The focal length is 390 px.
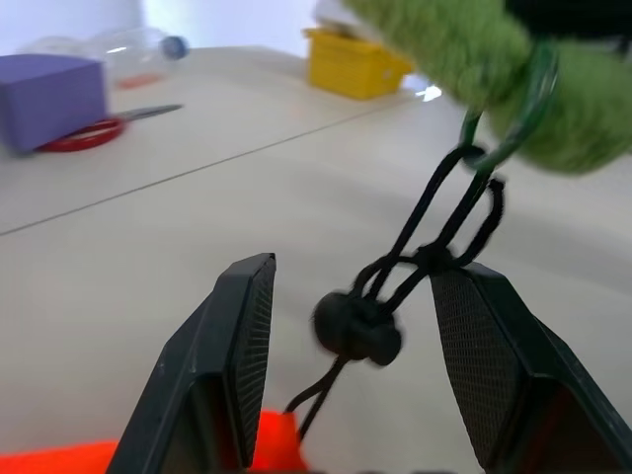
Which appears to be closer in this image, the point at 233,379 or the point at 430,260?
the point at 233,379

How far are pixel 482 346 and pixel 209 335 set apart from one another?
0.049 metres

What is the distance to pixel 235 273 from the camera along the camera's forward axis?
3.21 inches

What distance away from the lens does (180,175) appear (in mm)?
314

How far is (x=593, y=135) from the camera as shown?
2.60 inches

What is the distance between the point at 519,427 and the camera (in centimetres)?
6.3

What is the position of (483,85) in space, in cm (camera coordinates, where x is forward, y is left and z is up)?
(6.2, -2.7, 2.5)

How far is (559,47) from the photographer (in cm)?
6.2

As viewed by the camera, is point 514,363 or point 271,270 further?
point 271,270

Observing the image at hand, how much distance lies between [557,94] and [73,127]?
36.8 centimetres

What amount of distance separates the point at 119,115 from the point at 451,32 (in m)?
0.423

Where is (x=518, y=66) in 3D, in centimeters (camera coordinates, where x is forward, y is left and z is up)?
(6.1, -3.2, 2.7)

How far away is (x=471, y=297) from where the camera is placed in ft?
0.253

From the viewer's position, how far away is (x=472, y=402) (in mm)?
76

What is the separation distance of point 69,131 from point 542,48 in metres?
0.363

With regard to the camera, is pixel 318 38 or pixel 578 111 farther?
pixel 318 38

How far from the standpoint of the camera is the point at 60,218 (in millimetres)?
242
